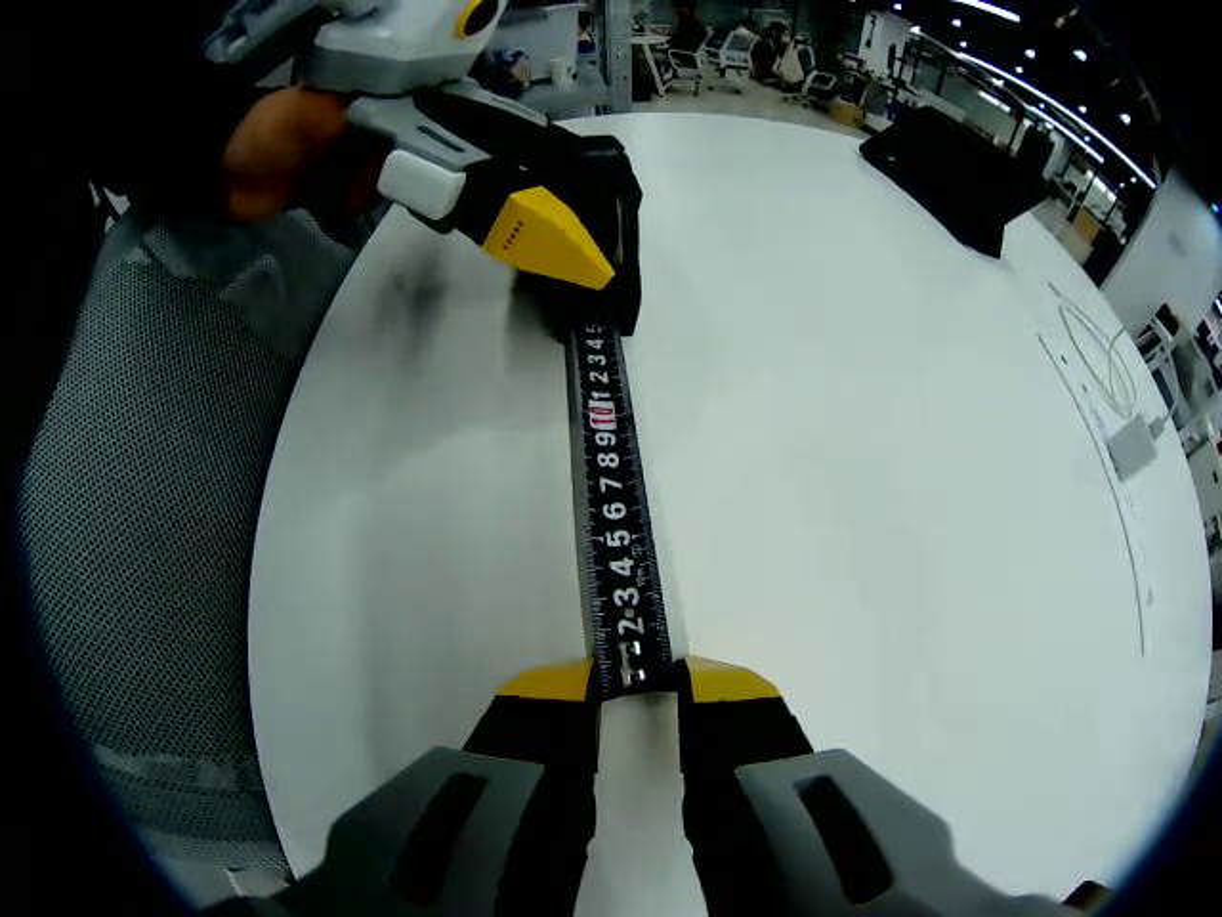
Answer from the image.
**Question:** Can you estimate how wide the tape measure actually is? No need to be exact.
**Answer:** approximately 24 millimeters

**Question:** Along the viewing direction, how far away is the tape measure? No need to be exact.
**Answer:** approximately 126 millimeters

